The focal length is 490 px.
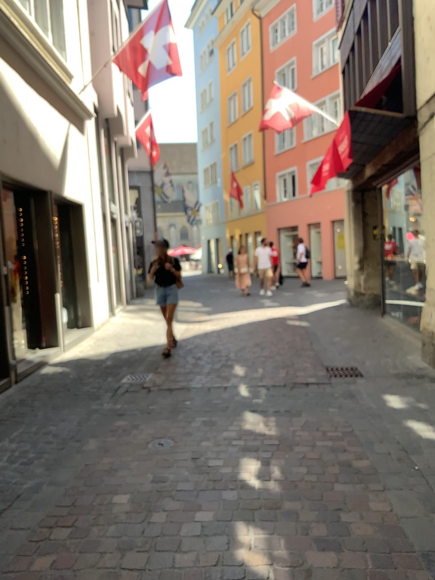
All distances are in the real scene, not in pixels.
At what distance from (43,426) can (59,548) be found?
1.87 metres

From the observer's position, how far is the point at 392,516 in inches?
98.3

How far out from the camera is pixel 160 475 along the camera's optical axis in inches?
120

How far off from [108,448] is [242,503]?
50.7 inches

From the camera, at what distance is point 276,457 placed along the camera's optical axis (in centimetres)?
323

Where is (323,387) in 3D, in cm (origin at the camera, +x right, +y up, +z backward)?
(105, -98, -488)

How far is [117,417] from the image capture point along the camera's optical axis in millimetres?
4246

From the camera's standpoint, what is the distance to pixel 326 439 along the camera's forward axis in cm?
351

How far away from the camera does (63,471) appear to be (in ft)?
10.6

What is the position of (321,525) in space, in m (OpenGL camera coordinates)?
(0.51, -1.17, -2.42)

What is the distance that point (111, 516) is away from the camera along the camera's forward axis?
103 inches

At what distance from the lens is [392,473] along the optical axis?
2965 millimetres

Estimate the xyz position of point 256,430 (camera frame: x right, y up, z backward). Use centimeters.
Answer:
(29, -109, -375)

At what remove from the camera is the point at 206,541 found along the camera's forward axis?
231cm
